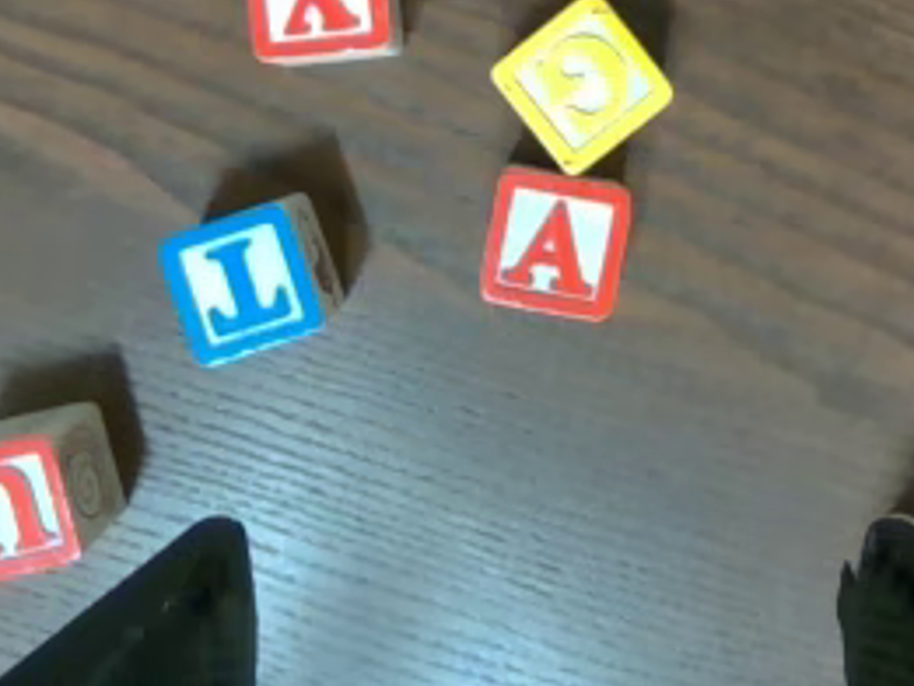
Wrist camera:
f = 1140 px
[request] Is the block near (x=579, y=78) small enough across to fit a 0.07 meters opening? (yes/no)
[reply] yes
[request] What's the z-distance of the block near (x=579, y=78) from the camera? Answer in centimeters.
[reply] 25.1 centimeters, roughly.
